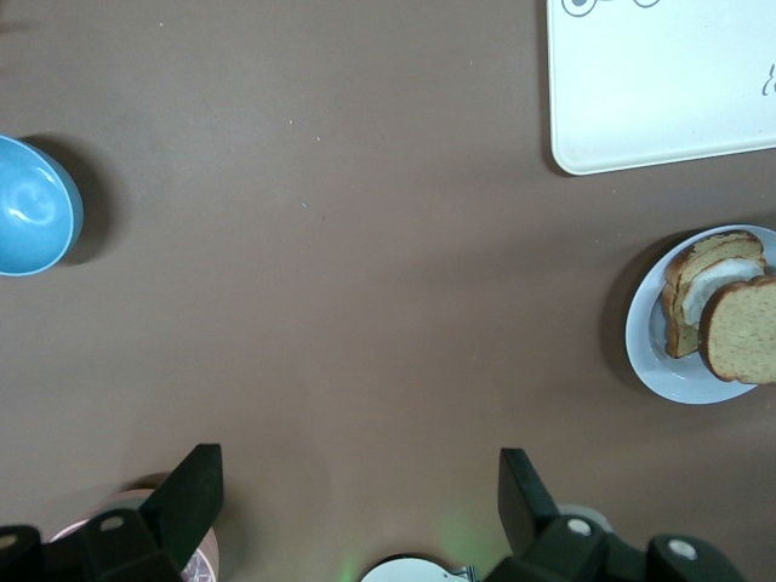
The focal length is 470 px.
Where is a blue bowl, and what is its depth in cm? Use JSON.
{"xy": [41, 206], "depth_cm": 48.2}
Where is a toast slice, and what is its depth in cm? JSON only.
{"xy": [736, 334], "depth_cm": 49.0}
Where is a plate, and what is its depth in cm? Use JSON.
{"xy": [683, 381], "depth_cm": 57.2}
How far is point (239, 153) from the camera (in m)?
0.490
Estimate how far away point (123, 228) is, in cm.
50.6
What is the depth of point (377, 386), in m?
0.578
